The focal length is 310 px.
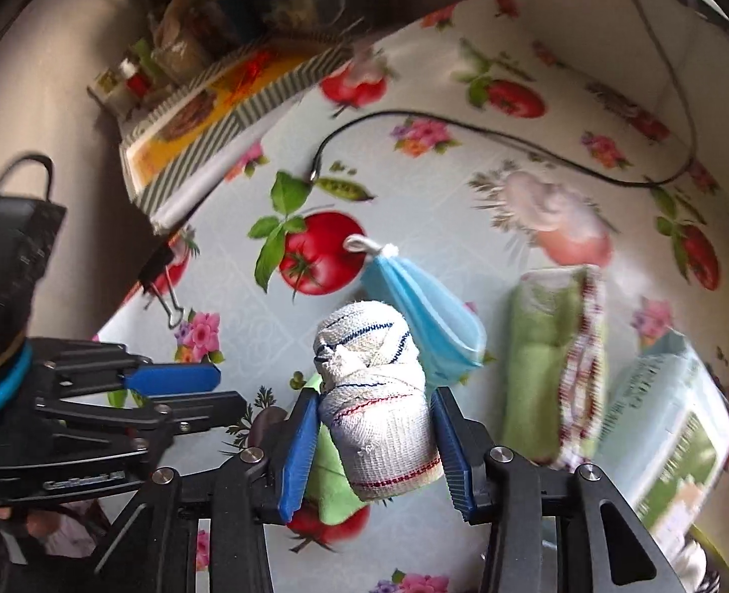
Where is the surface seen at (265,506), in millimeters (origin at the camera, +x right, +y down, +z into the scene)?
(-25, 51, 60)

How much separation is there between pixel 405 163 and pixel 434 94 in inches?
4.10

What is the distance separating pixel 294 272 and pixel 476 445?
0.570 ft

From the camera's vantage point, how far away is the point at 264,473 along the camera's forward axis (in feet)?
0.23

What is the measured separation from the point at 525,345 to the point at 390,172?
16.3 cm

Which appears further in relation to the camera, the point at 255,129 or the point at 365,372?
the point at 255,129

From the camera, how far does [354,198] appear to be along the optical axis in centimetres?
23.0

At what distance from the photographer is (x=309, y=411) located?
102 mm

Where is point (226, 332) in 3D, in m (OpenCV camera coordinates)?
(-0.104, 0.026, 0.215)

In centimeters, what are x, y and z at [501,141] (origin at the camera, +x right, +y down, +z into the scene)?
(11.7, -13.7, 22.5)

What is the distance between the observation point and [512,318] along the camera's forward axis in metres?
0.17

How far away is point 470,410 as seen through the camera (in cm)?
16.4

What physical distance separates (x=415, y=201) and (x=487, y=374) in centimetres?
13.1

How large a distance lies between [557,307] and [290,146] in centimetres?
25.3

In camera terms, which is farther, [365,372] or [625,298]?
[625,298]

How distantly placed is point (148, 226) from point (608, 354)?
17.94 inches

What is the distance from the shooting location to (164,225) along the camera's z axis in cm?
29.0

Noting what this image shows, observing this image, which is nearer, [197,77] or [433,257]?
[433,257]

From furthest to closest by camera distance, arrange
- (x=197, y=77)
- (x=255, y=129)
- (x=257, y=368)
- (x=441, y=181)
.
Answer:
1. (x=197, y=77)
2. (x=255, y=129)
3. (x=441, y=181)
4. (x=257, y=368)

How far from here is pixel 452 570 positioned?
0.13m

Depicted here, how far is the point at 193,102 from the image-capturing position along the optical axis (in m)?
0.38

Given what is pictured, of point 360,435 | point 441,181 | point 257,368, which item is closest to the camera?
point 360,435

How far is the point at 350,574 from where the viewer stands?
0.14 meters
